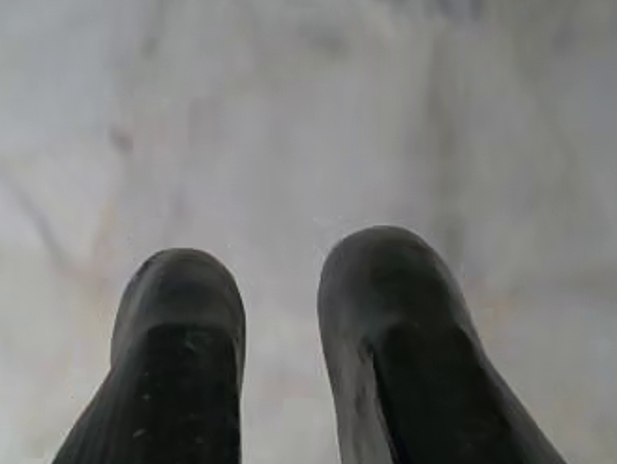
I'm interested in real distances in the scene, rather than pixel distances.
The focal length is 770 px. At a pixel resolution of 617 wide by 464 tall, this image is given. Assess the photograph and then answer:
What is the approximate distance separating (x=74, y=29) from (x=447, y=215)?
0.482 m

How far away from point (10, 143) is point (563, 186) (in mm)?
604

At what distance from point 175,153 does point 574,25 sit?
1.536ft

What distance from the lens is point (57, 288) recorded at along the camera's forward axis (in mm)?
775

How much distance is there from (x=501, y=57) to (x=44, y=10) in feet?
1.760

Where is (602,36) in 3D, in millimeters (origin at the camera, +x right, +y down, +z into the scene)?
(323, -216, 884)

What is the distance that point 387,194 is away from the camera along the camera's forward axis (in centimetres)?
81.4

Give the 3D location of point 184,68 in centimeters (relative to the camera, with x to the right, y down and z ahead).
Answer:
(-14.3, -18.5, 86.3)

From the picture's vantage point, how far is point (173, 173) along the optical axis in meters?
0.817

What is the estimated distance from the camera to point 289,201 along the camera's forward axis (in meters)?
0.807

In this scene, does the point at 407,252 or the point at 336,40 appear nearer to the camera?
the point at 407,252

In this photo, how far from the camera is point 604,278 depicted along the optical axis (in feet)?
2.610

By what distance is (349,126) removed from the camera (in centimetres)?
83.9

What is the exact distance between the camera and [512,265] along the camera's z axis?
0.793 meters

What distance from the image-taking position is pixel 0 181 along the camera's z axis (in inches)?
32.10

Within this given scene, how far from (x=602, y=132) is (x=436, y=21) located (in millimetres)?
218

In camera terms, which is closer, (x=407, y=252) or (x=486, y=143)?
(x=407, y=252)

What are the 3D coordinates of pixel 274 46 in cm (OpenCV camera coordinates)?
(-4.1, -21.0, 87.2)

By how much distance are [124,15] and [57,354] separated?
40.6 cm

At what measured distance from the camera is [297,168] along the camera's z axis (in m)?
0.821
